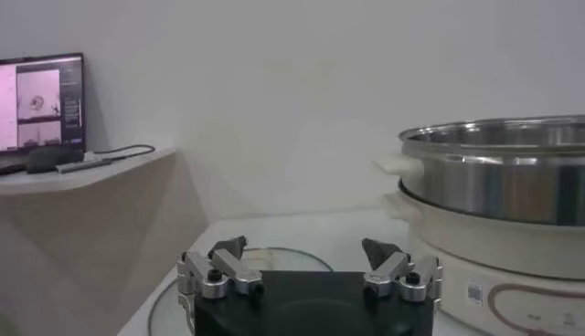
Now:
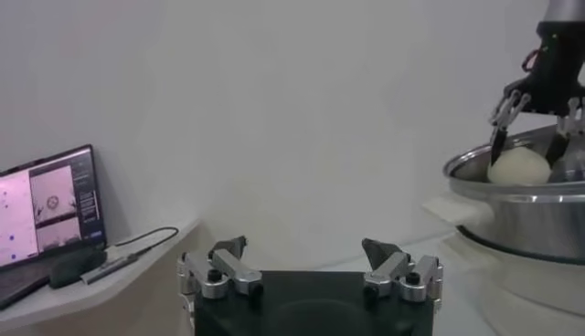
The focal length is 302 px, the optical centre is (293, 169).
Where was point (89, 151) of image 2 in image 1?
[79, 59]
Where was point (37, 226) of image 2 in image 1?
[19, 122]
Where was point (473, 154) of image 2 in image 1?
[430, 130]
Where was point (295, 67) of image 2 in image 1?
[295, 18]
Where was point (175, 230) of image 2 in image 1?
[152, 148]
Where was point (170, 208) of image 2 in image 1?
[151, 132]
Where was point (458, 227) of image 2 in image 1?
[398, 184]
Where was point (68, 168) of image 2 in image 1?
[56, 72]
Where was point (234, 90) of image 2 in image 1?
[232, 29]
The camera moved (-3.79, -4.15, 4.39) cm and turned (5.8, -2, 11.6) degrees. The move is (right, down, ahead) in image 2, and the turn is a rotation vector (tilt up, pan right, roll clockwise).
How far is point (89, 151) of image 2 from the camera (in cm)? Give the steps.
Same point in image 1: (79, 59)
Lens distortion: small
With the camera's turn undone = (79, 59) rotated by (-5.8, 2, -11.6) degrees = (85, 136)
Disparity in y = 136 - 151 = -15 px
Pixels from centre = 136 - 169 = -33 px
Depth = (focal length * move down - pixels from centre * move ahead) / disparity = (302 * (-4.15) - (-33) * 4.39) / (-15) = (-1253.3 - (-144.87)) / (-15) = -1108.43 / (-15) = 73.9 cm
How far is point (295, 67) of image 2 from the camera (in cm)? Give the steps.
Same point in image 1: (295, 18)
Lens distortion: small
With the camera's turn undone = (295, 18) rotated by (-5.8, 2, -11.6) degrees = (279, 56)
Disparity in x = 279 - 295 = -16 px
Pixels from centre = 279 - 293 = -14 px
Depth = (focal length * move right - pixels from centre * move ahead) / disparity = (302 * (-3.79) - (-14) * 4.39) / (-16) = (-1144.58 - (-61.46)) / (-16) = -1083.12 / (-16) = 67.7 cm
